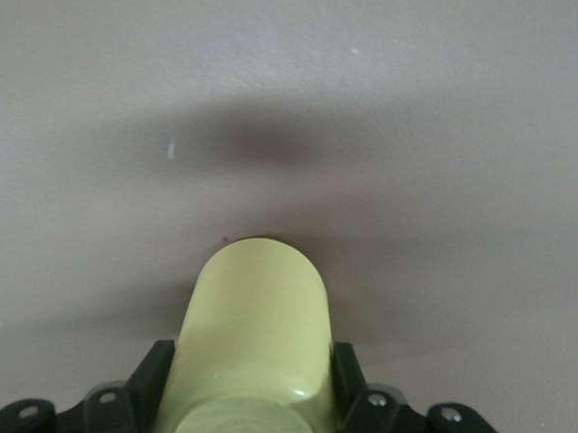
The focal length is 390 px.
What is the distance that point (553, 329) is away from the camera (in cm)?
20.4

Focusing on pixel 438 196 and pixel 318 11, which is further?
pixel 438 196

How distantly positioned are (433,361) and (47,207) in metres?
0.211

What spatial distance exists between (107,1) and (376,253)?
6.50 inches

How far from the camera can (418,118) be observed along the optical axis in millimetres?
177

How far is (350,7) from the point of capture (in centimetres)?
16.5

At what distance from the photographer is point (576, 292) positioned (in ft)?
0.653

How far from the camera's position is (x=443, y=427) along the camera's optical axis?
0.100 meters

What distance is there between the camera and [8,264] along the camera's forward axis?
0.621 ft

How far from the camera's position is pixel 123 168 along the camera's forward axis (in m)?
0.179

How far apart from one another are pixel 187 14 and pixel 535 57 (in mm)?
153

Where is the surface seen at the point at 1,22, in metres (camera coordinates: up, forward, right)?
(0.083, 0.163, -0.123)

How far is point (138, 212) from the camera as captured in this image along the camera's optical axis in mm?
184

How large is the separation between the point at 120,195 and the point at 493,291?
0.191 m

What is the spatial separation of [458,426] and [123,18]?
0.191m

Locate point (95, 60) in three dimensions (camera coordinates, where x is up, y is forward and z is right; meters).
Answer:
(0.069, 0.168, -0.085)

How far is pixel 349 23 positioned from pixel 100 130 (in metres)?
0.120

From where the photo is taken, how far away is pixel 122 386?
119mm

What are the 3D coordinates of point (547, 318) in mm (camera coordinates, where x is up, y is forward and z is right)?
(-53, 202, 135)
